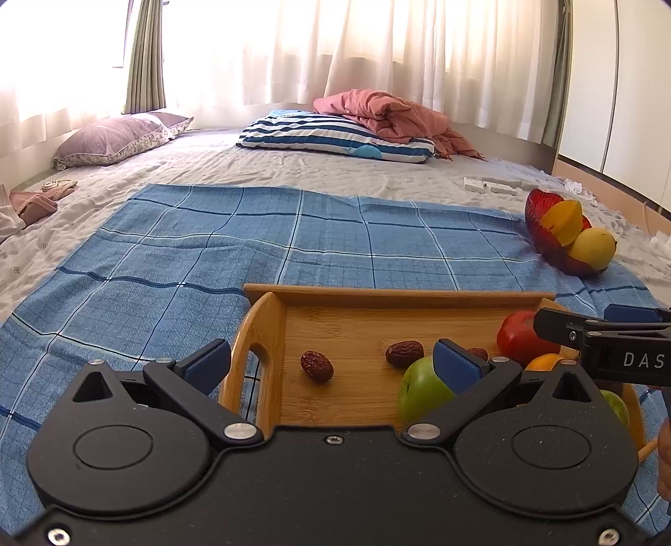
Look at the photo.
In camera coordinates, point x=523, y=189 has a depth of 0.938 meters.
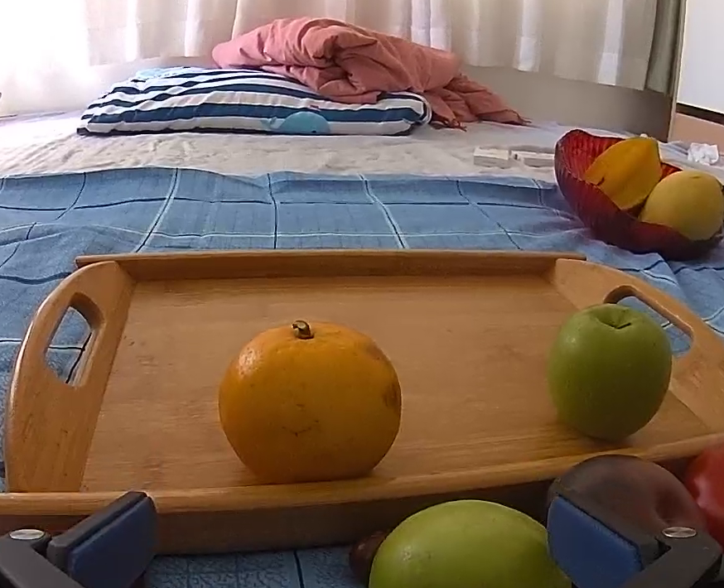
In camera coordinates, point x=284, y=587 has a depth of 0.180 meters.
